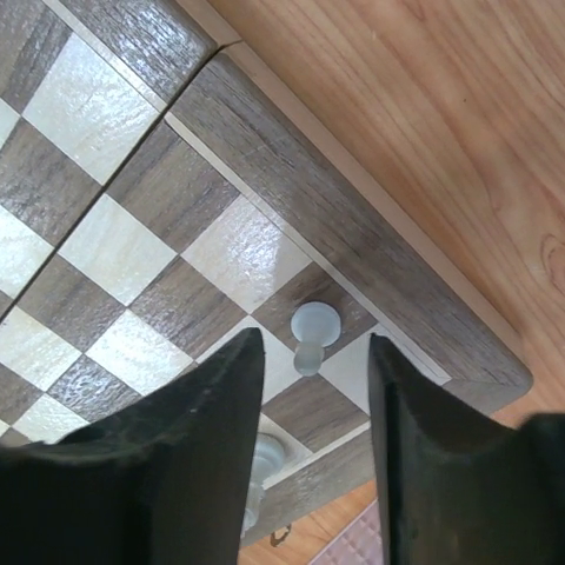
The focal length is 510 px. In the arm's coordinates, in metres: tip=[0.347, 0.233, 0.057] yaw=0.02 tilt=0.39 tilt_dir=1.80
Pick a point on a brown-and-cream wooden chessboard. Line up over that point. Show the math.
Brown-and-cream wooden chessboard: at (357, 266)
Spot straight below the gripper: (319, 316)
Gap right in the image ≈ 0.012 m
Gap up in the image ≈ 0.017 m
Image right, in the arm's axes = (cos(yaw), sin(yaw)) = (cos(0.02), sin(0.02)) = (1.000, 0.020)
Image up, in the arm's axes = (-sin(yaw), cos(yaw)) = (-0.020, 1.000)
Move = gap right · image right + gap up · image up = 0.012 · (1.000, 0.020) + 0.017 · (-0.020, 1.000) = (0.012, 0.017) m
New position = tip + move = (0.347, 0.233) + (0.012, 0.017) = (0.359, 0.250) m
Length of the move = √(0.012² + 0.017²) = 0.021 m
Lined up already (within 0.02 m)? 0.021 ≥ 0.02, so no
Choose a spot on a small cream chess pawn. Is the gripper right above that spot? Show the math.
Small cream chess pawn: at (313, 325)
Spot straight below the gripper: (319, 316)
Gap right in the image ≈ -0.002 m
Gap up in the image ≈ -0.004 m
Image right, in the arm's axes = (cos(yaw), sin(yaw)) = (cos(0.02), sin(0.02)) = (1.000, 0.020)
Image up, in the arm's axes = (-sin(yaw), cos(yaw)) = (-0.020, 1.000)
Move = gap right · image right + gap up · image up = -0.002 · (1.000, 0.020) + (-0.004) · (-0.020, 1.000) = (-0.002, -0.004) m
New position = tip + move = (0.347, 0.233) + (-0.002, -0.004) = (0.345, 0.229) m
Length of the move = √((-0.002)² + (-0.004)²) = 0.004 m
Lined up (within 0.02 m)? 0.004 < 0.02, so yes
